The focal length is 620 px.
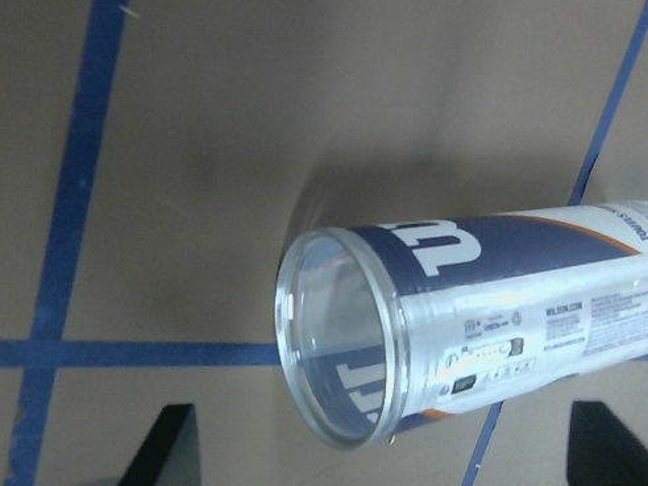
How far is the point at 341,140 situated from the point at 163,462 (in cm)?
15.0

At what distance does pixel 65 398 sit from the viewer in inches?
8.38

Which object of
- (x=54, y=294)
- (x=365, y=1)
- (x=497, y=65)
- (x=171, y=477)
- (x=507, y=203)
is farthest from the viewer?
(x=507, y=203)

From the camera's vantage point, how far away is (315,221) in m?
0.24

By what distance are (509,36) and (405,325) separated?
147 mm

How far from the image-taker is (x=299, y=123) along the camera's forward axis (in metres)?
0.23

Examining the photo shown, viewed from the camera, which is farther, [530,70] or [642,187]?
[642,187]

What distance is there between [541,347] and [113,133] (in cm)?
16.3

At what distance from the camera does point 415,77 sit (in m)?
0.24

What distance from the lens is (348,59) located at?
22.8 centimetres

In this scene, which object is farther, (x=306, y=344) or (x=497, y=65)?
(x=497, y=65)

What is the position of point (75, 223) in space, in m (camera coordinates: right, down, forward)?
(-0.078, -0.006, 0.196)

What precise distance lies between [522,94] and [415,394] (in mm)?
156

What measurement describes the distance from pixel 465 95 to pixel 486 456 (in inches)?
8.47

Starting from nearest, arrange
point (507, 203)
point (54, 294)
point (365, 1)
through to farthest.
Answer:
point (54, 294) < point (365, 1) < point (507, 203)

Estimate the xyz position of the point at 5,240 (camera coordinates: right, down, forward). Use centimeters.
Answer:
(-9.6, -0.1, 18.8)

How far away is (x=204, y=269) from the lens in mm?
224

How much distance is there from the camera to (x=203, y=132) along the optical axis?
0.21 meters

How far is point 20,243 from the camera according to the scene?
190 mm

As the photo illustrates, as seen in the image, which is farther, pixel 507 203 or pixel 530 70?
pixel 507 203

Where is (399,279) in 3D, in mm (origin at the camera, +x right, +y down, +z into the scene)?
(24, 11, 191)

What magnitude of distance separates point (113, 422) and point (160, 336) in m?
0.04

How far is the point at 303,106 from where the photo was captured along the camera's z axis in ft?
0.74
